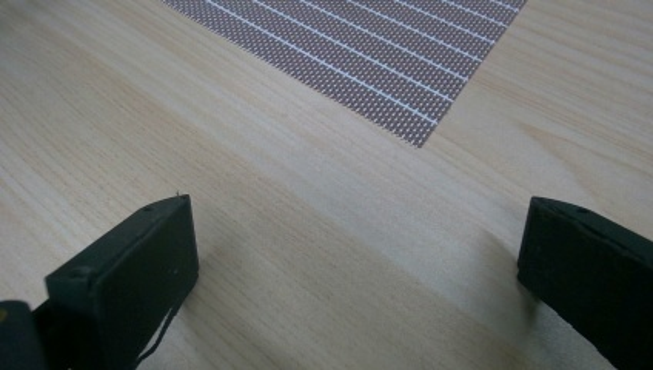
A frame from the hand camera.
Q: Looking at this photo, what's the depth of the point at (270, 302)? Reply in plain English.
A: The camera is 9.5 cm from the point at (270, 302).
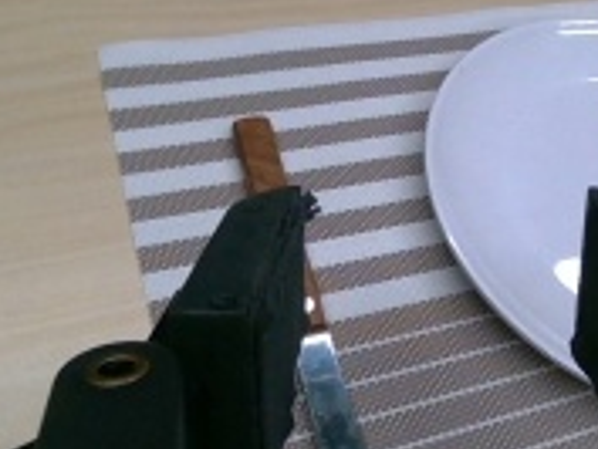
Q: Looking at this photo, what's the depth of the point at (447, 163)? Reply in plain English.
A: The camera is 29.3 cm from the point at (447, 163).
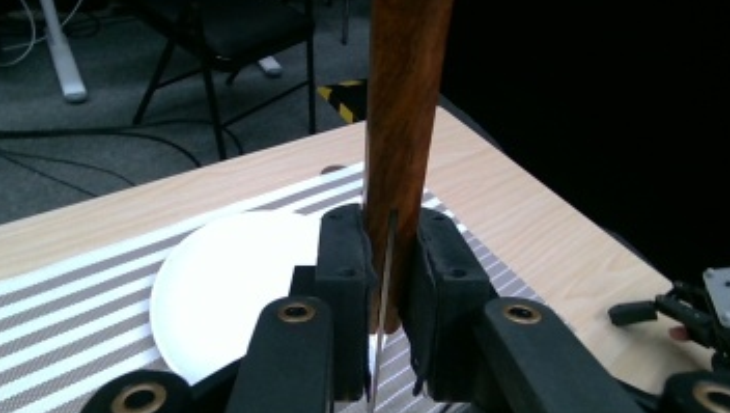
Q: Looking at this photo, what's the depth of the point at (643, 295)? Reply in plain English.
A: The camera is 49.4 cm from the point at (643, 295).
